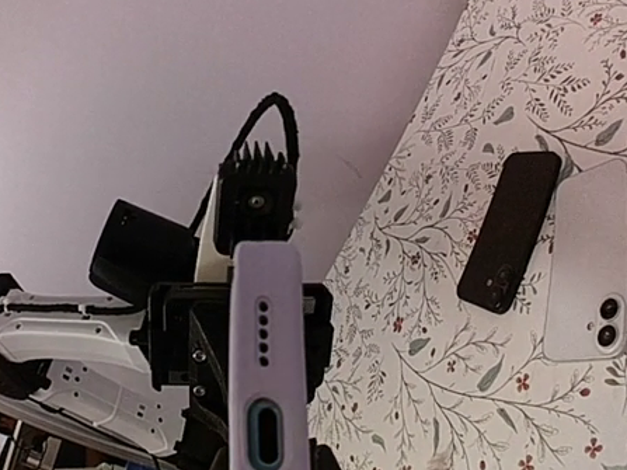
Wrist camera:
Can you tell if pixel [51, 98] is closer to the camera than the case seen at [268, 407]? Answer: No.
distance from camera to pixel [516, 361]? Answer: About 33.7 cm.
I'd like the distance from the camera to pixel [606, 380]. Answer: About 25.9 cm.
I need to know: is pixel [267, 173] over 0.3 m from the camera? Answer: No.
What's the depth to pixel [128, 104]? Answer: About 64.4 cm.
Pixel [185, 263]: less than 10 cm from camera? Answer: No.
